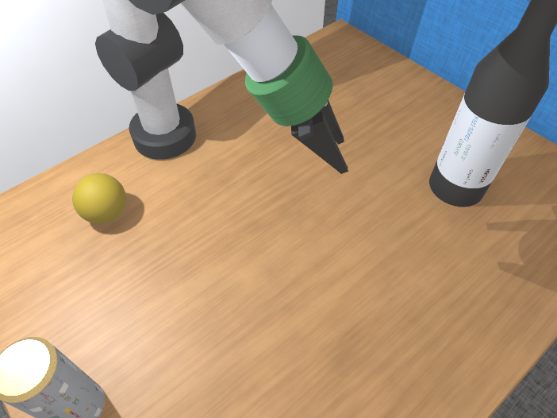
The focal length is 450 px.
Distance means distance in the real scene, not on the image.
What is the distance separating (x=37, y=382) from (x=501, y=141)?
523 millimetres

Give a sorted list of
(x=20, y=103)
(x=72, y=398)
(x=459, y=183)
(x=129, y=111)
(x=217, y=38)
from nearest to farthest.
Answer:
1. (x=217, y=38)
2. (x=72, y=398)
3. (x=459, y=183)
4. (x=20, y=103)
5. (x=129, y=111)

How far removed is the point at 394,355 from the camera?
49.7cm

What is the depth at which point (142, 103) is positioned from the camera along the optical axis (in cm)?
61.1

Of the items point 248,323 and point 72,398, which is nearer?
point 72,398

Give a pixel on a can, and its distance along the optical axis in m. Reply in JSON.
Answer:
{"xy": [46, 385], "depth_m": 0.352}

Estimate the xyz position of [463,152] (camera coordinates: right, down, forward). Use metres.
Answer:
(0.226, -0.068, 0.552)

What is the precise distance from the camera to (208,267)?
56.4 cm

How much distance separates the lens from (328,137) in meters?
0.401

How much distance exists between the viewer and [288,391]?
0.474 meters

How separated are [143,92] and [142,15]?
10.8 centimetres

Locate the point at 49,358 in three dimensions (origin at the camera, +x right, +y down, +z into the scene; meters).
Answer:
(-0.187, 0.122, 0.360)

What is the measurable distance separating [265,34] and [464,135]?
0.315 meters

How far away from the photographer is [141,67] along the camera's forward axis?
543mm

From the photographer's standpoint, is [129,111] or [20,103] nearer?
[20,103]

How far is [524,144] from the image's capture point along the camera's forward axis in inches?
27.23

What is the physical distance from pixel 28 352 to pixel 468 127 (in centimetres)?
50.4

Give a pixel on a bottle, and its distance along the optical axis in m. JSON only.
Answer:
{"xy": [501, 99], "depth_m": 0.478}

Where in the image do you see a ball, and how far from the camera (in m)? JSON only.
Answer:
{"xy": [99, 198], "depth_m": 0.556}

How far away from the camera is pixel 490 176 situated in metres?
0.575
